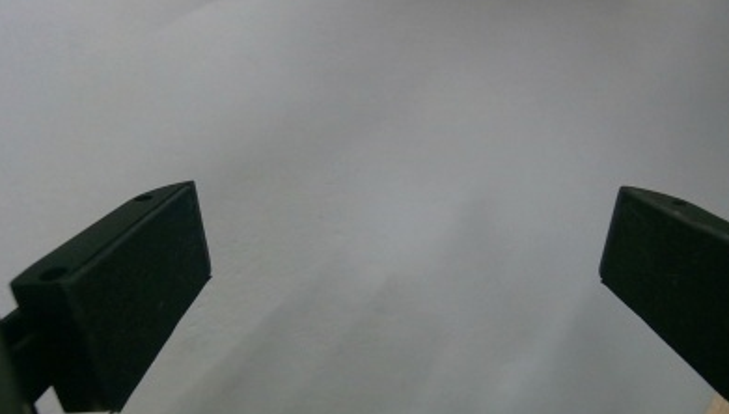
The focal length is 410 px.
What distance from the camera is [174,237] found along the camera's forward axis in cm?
7.9

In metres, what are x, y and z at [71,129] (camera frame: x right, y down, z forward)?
(-0.121, -0.032, 0.170)

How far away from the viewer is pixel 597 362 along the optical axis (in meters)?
0.13

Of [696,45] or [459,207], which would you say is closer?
[459,207]

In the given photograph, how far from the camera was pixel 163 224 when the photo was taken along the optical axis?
76 millimetres

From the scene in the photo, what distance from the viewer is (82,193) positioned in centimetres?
15.5

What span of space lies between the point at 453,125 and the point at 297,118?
6.8 cm

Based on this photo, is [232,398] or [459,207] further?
[459,207]

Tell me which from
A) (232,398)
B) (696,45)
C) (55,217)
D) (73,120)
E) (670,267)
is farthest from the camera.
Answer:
(696,45)

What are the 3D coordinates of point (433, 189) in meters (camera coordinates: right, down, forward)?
(0.027, -0.007, 0.159)

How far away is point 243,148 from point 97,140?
60 mm

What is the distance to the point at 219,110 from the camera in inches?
6.95

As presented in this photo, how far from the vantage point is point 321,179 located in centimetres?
16.0

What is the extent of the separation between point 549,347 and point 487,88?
11.6 cm

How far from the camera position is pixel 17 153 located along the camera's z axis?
0.538 feet

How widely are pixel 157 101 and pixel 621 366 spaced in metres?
0.20

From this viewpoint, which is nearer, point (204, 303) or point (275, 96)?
point (204, 303)

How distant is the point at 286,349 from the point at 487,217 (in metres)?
0.09

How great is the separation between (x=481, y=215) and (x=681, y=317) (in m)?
0.09

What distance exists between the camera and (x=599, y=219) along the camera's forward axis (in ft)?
0.50

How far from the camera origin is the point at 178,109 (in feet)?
0.58

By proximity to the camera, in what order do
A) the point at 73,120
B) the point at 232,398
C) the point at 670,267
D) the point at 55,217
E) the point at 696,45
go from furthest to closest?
the point at 696,45, the point at 73,120, the point at 55,217, the point at 232,398, the point at 670,267

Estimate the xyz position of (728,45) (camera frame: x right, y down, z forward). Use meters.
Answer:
(0.191, -0.085, 0.205)
